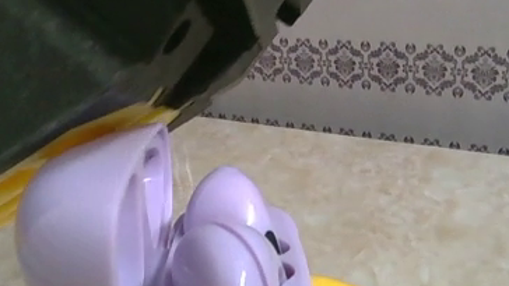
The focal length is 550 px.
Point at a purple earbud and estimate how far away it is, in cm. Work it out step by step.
Pixel: (223, 267)
Endpoints: (171, 280), (280, 280)
Size in the image = 280 - 171 = 109 px
Physical size ≈ 1.3 cm
Depth = focal length · physical size / size in the image = 550 · 1.3 / 109 = 6.6 cm
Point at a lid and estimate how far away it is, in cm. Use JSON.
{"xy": [95, 208], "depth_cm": 5.8}
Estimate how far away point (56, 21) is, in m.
0.066
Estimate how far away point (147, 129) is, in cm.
8.1
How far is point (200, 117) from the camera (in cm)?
82.8
